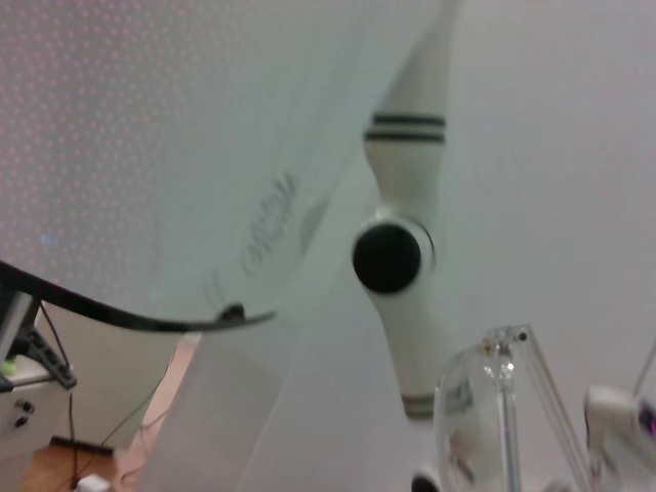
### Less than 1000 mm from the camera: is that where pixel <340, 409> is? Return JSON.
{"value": true}

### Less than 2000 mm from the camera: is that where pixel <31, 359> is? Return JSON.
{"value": true}

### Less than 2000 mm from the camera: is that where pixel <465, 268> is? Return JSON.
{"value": true}

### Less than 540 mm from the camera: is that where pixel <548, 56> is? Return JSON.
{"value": false}

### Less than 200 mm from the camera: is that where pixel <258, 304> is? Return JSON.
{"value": false}

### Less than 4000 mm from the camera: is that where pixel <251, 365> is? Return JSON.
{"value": true}

